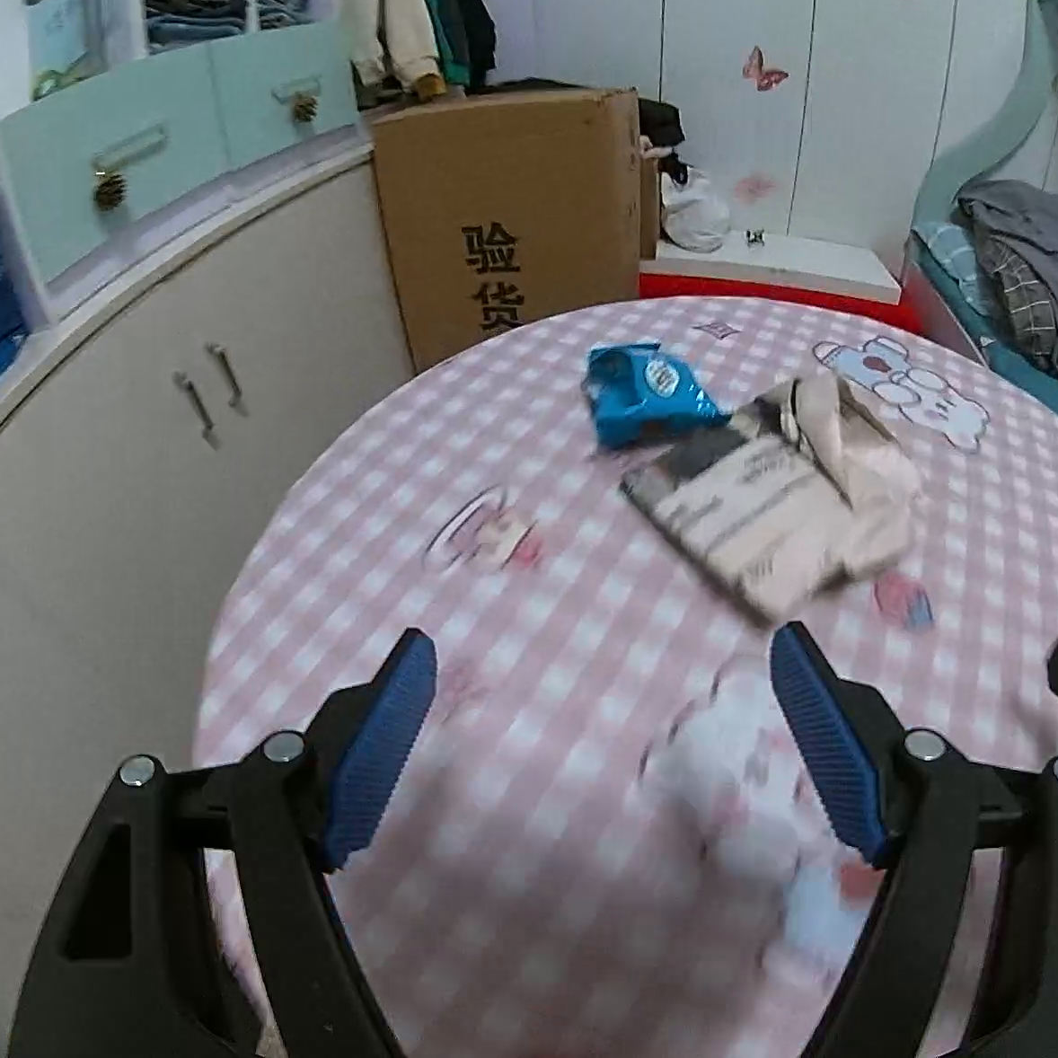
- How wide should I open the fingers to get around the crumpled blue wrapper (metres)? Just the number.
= 0.061
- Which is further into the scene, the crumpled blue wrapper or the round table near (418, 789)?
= crumpled blue wrapper
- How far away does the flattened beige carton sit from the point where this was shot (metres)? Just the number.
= 0.244
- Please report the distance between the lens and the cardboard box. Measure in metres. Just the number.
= 0.873
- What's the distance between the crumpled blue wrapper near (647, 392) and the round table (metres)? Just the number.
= 0.210
